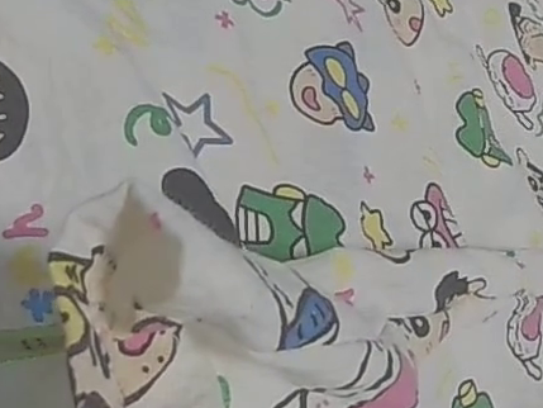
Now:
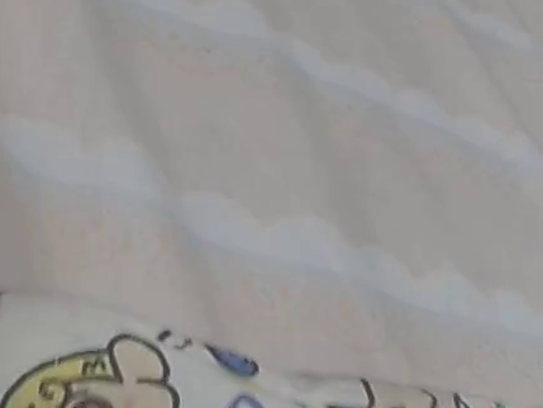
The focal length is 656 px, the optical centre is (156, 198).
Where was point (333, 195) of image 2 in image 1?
out of view
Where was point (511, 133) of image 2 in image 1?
out of view
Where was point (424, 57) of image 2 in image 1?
out of view
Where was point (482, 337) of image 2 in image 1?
out of view
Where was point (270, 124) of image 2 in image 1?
out of view
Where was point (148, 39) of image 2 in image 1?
out of view
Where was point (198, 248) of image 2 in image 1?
out of view
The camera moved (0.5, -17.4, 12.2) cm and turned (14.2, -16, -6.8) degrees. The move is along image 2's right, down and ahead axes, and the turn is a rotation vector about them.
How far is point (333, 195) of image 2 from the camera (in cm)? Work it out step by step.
In image 1: out of view, so can't triangulate
Estimated depth ≈ 20.0 cm
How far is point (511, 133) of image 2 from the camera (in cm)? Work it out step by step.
In image 1: out of view, so can't triangulate
Estimated depth ≈ 25.6 cm
